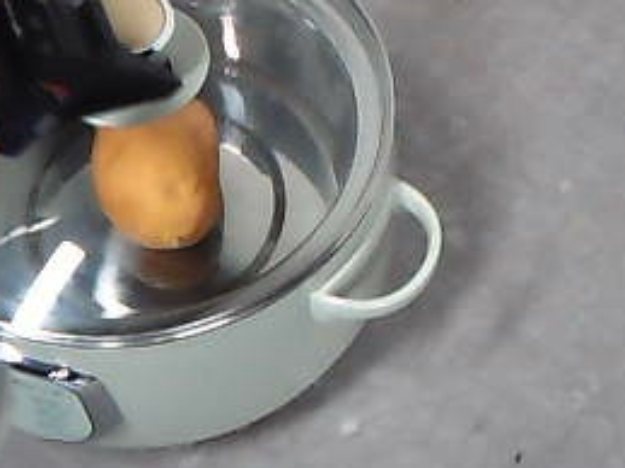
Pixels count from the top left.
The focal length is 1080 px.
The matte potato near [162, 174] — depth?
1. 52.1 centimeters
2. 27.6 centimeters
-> 1
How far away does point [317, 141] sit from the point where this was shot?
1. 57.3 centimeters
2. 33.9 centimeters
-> 1
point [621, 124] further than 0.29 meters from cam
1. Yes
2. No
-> 1
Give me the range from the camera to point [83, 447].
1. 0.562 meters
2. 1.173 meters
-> 1
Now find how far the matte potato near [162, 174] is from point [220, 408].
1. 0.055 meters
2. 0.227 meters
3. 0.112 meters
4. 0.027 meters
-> 3
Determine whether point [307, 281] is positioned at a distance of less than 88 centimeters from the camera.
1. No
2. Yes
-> 2
